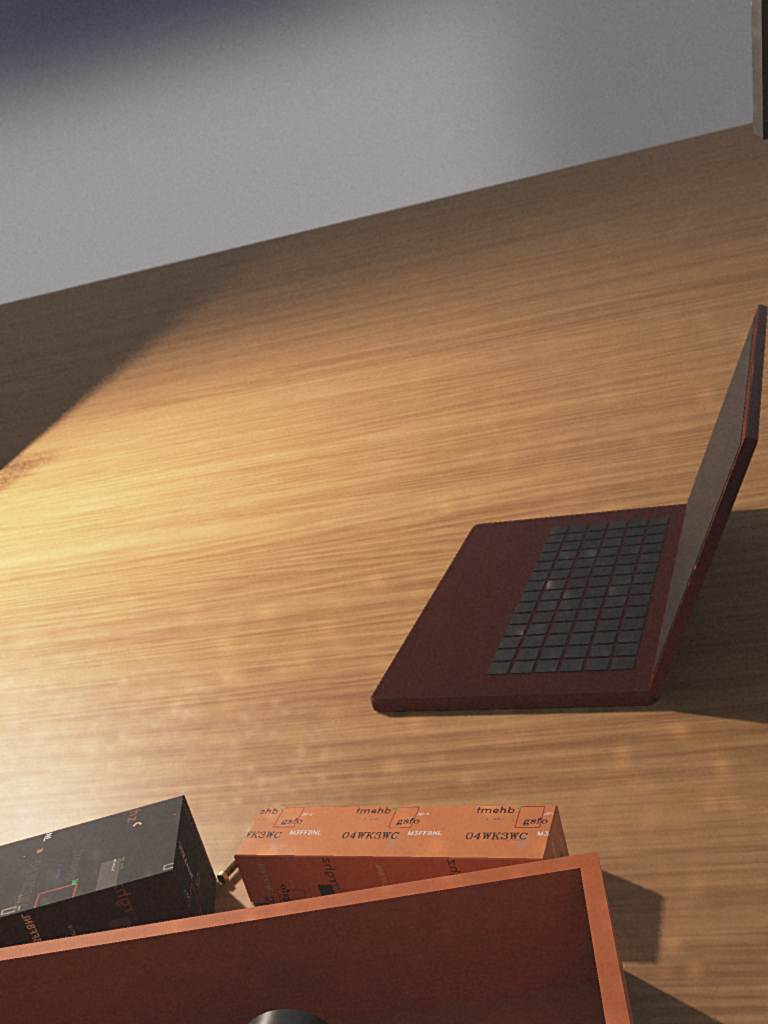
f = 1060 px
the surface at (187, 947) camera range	53.4 cm
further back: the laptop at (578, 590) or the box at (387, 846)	the laptop
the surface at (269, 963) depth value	53.5 cm
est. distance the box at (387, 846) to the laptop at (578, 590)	35.2 cm
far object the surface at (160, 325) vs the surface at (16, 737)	the surface at (160, 325)
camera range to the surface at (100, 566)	129.9 cm
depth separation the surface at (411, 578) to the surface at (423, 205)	351.9 cm
